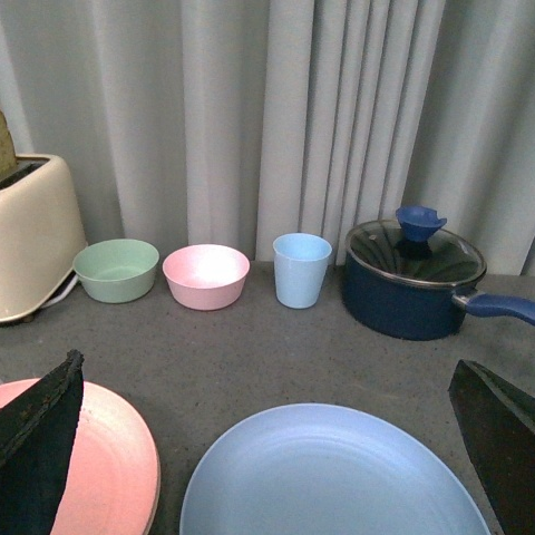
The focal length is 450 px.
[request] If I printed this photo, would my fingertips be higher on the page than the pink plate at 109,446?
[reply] yes
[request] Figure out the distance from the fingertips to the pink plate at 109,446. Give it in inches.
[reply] ~13.4 in
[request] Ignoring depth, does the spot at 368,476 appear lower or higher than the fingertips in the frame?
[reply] lower
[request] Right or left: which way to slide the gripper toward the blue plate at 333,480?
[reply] right
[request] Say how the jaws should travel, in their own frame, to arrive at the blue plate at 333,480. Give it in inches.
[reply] right 3.2 in, then down 10.7 in, then forward 6.4 in
